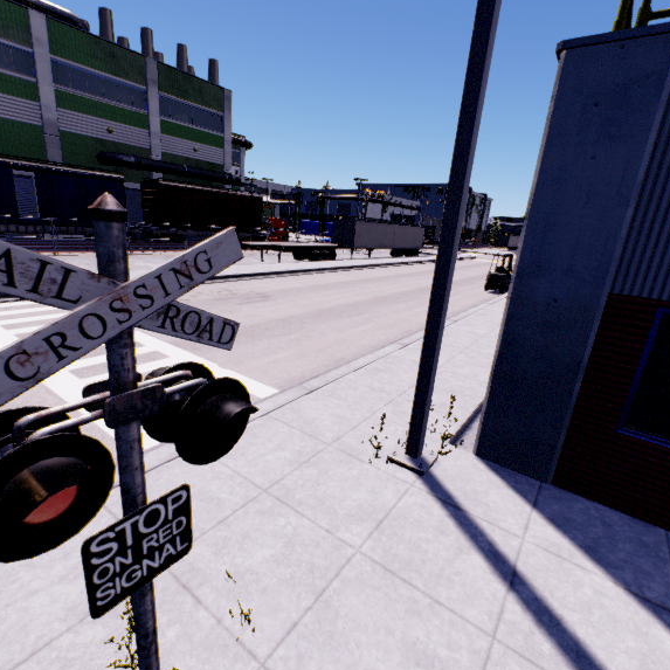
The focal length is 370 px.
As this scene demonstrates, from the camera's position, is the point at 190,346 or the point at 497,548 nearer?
the point at 497,548

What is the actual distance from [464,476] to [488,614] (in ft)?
6.08

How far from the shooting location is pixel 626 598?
3.34m

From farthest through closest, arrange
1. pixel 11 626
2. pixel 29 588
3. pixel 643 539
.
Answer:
pixel 643 539, pixel 29 588, pixel 11 626

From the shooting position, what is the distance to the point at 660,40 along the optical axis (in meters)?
3.52

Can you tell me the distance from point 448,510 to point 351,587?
1526 mm

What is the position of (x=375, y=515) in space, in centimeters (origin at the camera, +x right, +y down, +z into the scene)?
(44, 195, 403)

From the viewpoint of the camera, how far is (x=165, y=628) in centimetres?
274

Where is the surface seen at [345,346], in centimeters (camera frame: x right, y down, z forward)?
(29, 34, 1039)

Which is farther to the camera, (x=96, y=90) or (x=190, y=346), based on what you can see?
(x=96, y=90)

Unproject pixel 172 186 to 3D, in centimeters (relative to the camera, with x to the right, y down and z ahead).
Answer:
(-1322, -1204, 3040)

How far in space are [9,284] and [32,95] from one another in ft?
119

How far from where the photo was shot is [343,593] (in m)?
3.14

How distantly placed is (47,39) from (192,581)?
3716cm

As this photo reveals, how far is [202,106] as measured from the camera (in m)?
36.4

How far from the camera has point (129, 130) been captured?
3159cm

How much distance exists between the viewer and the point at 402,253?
47603 mm

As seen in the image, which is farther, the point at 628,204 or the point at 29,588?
the point at 628,204

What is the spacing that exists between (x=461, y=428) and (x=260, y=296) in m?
11.6

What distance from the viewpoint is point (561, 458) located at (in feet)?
15.9

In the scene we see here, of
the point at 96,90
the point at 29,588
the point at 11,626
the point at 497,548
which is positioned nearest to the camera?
the point at 11,626

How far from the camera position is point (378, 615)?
2.98m

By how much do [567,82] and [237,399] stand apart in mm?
4677
